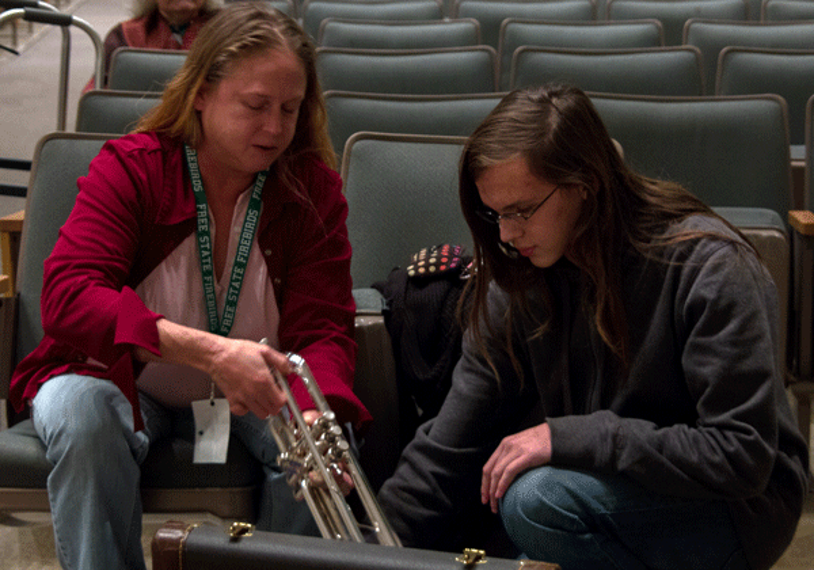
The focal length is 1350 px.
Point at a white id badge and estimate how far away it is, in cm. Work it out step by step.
Position in the image: (210, 430)
Endpoints: (209, 462), (212, 399)
Size in pixels = √((212 - 209)² + (462 - 399)²) = 63 px
Actual size ≈ 10.2 cm
Depth = focal length · actual size / size in pixels = 1350 · 10.2 / 63 = 218.6 cm
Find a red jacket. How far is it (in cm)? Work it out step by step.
Position in the image: (155, 227)
Endpoints: (46, 268), (347, 276)
Size in pixels = √((347 - 46)² + (276 - 268)²) = 301 px
Actual size ≈ 50.3 cm
Depth = focal length · actual size / size in pixels = 1350 · 50.3 / 301 = 225.6 cm
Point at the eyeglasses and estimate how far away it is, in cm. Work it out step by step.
Position in the image: (513, 215)
Endpoints: (480, 217), (558, 189)
Size in pixels = √((558 - 480)² + (217 - 189)²) = 83 px
Actual size ≈ 12.5 cm
Depth = focal length · actual size / size in pixels = 1350 · 12.5 / 83 = 203.3 cm
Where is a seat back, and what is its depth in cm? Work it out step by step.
Position in the image: (48, 220)
Endpoints: (15, 358), (69, 133)
Size in pixels = √((69 - 15)² + (358 - 133)²) = 231 px
Actual size ≈ 44.2 cm
Depth = focal length · actual size / size in pixels = 1350 · 44.2 / 231 = 258.3 cm
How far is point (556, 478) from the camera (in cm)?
197.4
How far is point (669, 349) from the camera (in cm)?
200.0
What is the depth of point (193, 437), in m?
2.23
